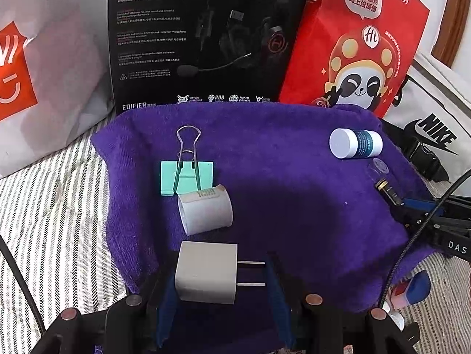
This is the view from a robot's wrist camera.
Question: Verify: width of the white tape roll > 80 mm?
Answer: No.

Question: What's the camera's distance to the black headset box? Answer in a sentence.
Answer: The black headset box lies at roughly 175 mm from the camera.

Question: I need to know which is nearer the camera, the red panda bag or the white tape roll. Answer in a sentence.
Answer: Of the two, the red panda bag and the white tape roll, the one nearest the camera is the white tape roll.

Question: Which is further into the scene, the white plug adapter or the purple towel? Answer in a sentence.
Answer: From the camera's viewpoint, the farther of the white plug adapter and the purple towel is the purple towel.

Question: So how far away from us is the green binder clip in this picture? Answer in a sentence.
Answer: The depth of the green binder clip is 170 mm.

Question: Estimate the distance that separates the red panda bag at [361, 41] and the white plug adapter at [206, 272]. Answer in a sentence.
Answer: The estimated distance from the white plug adapter to the red panda bag is 318 mm.

